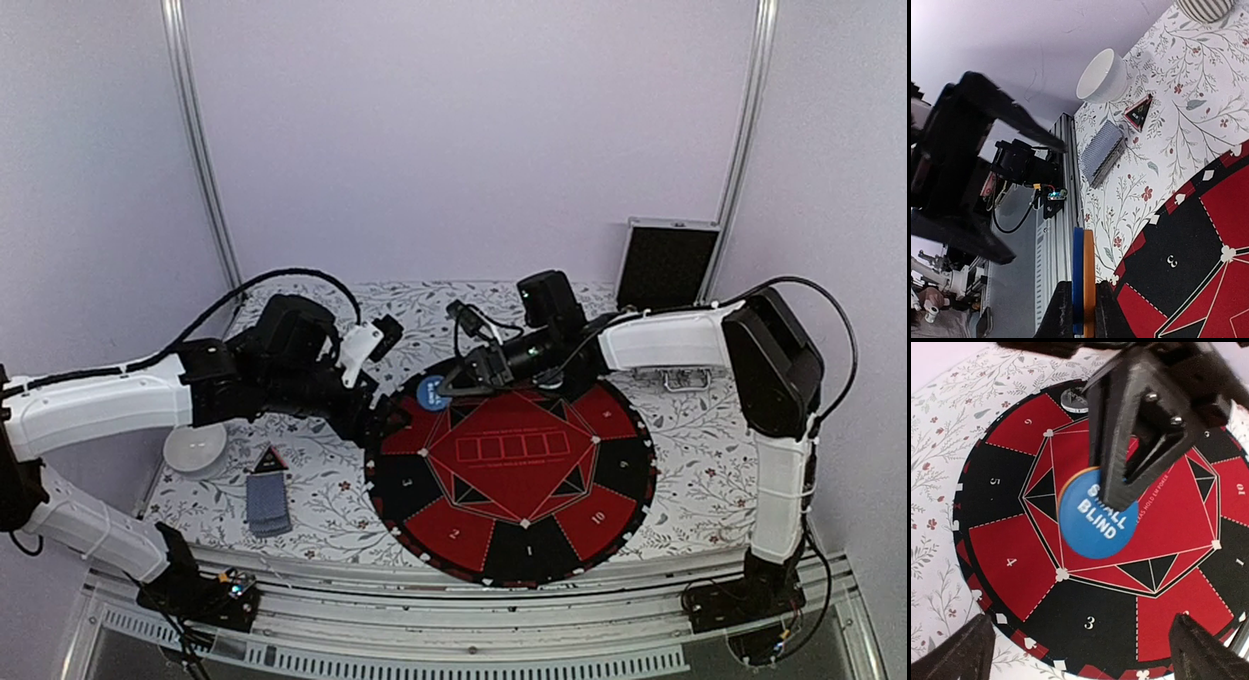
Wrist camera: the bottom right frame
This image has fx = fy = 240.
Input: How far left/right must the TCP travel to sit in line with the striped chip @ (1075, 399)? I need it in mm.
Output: left 12
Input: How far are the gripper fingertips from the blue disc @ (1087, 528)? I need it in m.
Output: 0.050
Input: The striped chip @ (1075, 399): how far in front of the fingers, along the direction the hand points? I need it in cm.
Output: 35.4
